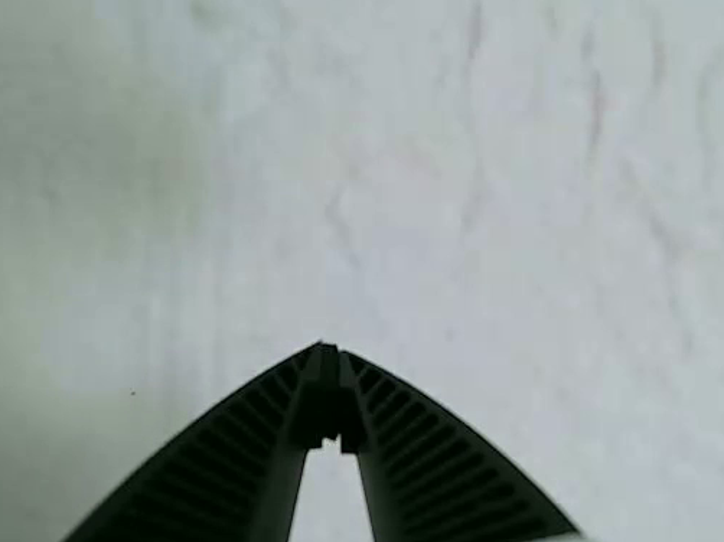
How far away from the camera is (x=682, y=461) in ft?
0.61

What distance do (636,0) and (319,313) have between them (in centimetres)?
11.4

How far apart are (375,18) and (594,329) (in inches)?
4.00

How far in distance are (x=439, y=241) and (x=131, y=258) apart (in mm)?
85

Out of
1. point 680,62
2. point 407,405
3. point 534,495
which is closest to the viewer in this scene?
point 534,495

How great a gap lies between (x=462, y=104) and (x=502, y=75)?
1.2 centimetres

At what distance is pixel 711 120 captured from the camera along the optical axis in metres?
0.17

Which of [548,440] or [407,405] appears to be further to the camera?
[548,440]

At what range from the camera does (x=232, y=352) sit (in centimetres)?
18.6

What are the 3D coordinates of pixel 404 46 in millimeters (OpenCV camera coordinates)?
(11, -57, 166)

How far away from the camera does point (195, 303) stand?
7.21 inches

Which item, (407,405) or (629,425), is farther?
(629,425)

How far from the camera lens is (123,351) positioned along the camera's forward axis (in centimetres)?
18.7

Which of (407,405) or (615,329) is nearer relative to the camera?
(407,405)

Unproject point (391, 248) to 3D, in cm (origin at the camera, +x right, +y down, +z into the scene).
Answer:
(0.8, -0.6, 17.7)

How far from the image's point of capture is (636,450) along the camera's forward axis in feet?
0.61

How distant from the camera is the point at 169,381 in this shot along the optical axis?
0.19 metres

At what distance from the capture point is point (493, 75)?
16.6cm

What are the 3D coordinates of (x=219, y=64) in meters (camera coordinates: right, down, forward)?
(-0.037, -0.053, 0.169)

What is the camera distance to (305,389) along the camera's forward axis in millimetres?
115

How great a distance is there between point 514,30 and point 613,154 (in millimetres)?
41

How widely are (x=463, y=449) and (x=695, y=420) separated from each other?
11.7 centimetres

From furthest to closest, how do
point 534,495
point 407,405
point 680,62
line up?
point 680,62, point 407,405, point 534,495
